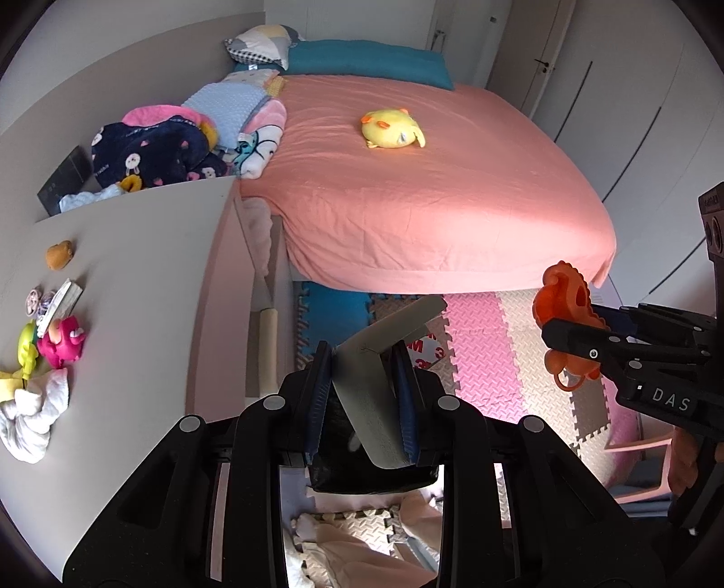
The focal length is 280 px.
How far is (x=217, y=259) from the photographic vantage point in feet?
0.821

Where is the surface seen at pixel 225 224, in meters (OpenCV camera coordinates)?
(-0.149, -0.068, 0.270)

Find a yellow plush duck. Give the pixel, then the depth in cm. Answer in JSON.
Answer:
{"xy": [394, 128], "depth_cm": 79.7}

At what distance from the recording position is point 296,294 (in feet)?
3.427

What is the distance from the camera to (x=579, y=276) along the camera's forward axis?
139 mm

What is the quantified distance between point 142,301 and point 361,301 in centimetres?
90.4

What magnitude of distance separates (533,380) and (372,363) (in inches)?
45.23

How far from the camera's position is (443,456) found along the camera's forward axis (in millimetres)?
63

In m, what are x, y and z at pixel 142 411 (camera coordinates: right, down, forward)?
(-0.169, 0.095, 0.148)

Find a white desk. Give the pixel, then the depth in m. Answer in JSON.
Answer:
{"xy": [135, 294], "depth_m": 0.197}

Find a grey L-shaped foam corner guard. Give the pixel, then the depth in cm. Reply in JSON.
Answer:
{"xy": [376, 388], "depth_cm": 10.0}

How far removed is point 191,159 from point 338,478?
0.794 m

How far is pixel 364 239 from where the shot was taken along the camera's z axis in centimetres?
79.7

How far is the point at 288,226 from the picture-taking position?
2.385 ft

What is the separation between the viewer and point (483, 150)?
964 millimetres

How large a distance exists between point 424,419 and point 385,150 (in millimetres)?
924

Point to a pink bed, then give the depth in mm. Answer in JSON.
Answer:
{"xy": [430, 190], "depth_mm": 770}

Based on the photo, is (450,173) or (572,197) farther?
(572,197)

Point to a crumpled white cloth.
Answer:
(37, 416)

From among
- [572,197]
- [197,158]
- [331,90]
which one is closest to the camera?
[197,158]

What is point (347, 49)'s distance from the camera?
126.3cm

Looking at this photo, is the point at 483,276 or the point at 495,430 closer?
the point at 495,430
